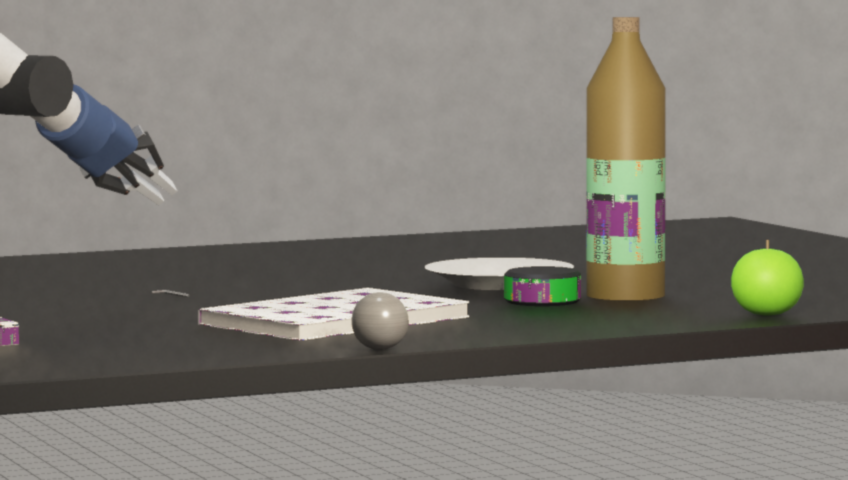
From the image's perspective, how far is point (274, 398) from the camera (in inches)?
245.60

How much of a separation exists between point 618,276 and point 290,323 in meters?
0.446

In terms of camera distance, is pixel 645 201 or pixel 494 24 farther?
pixel 494 24

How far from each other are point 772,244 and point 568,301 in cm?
64.4

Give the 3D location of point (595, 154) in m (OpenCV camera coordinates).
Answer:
(0.190, -0.095, 3.055)

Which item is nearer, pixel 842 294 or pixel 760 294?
pixel 760 294

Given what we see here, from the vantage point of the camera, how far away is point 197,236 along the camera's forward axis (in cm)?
657.7

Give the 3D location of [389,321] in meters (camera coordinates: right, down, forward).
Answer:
(-0.033, 0.079, 2.677)

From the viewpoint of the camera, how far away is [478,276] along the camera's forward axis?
3.119 m

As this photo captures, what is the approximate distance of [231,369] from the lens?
261.1 centimetres

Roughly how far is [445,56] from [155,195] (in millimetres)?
3127

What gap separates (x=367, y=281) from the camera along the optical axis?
127.35 inches

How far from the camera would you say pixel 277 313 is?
9.352 ft

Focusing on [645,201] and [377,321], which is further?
[645,201]

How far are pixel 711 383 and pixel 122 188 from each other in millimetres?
3200

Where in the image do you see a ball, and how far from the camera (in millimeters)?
[379,320], 2675 millimeters

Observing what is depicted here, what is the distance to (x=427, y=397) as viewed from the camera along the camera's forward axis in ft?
20.464

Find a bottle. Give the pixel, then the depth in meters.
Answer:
[625,171], 3.039 meters

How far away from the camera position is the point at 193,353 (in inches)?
105.94
